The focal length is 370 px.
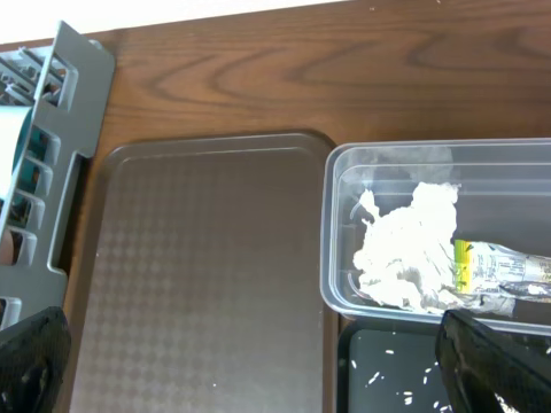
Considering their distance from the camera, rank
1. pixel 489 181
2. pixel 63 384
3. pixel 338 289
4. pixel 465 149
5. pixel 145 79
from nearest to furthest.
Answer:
1. pixel 338 289
2. pixel 465 149
3. pixel 489 181
4. pixel 63 384
5. pixel 145 79

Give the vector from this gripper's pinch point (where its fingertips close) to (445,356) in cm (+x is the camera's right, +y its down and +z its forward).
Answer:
(4.9, 0.3, 0.1)

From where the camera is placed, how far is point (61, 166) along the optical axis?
0.426m

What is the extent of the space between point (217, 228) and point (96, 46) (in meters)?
0.308

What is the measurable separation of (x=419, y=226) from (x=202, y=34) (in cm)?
37.3

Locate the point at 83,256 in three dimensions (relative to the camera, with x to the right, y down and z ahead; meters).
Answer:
(-0.234, 0.061, 0.436)

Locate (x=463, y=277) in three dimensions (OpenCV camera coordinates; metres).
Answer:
(0.160, 0.061, 0.331)

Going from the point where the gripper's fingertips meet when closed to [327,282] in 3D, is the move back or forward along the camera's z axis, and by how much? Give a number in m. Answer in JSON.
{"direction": "forward", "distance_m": 0.177}

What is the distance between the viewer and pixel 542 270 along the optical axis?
12.36 inches

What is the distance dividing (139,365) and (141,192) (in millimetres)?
197

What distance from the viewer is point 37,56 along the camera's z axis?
0.450 metres

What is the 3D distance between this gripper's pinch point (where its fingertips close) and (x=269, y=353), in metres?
0.289

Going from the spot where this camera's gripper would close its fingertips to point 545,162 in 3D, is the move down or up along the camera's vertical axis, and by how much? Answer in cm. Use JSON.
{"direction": "up", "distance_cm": 7.0}

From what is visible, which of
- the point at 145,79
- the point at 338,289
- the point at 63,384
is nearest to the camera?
the point at 338,289

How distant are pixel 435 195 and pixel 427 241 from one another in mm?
43

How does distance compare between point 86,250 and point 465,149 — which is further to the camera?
point 86,250

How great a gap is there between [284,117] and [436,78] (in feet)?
0.554

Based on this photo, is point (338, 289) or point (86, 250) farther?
point (86, 250)

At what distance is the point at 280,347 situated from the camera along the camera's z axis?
1.190 feet

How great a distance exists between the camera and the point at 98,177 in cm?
46.3

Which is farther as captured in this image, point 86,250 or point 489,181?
point 86,250

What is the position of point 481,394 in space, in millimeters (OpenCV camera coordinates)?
(45, 41, 84)

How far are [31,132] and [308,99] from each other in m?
0.312

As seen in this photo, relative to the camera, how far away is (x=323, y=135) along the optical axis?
1.376 ft

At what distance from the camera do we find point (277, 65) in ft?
1.509

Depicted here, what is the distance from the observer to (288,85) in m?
0.448

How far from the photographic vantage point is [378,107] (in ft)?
1.368
